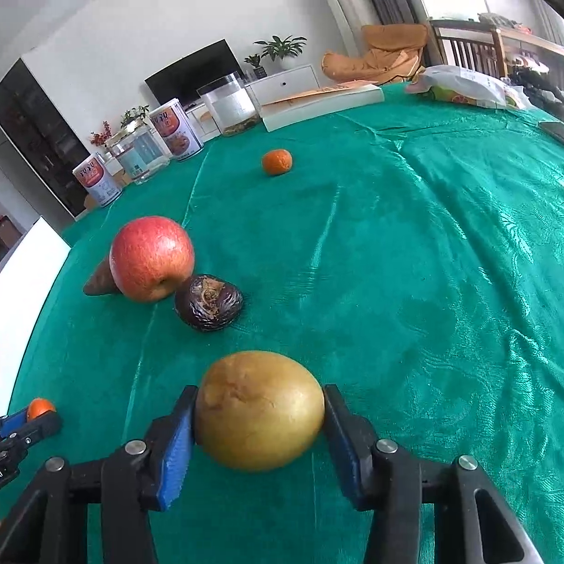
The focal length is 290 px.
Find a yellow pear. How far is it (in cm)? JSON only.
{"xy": [259, 409], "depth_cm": 9.2}
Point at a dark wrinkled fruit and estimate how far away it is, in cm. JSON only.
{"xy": [209, 301], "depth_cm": 16.8}
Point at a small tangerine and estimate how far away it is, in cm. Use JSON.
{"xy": [277, 161], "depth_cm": 26.3}
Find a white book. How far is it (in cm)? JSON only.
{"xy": [320, 104], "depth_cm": 34.8}
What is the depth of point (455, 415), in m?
0.097
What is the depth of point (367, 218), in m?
0.186
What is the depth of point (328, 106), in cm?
34.8
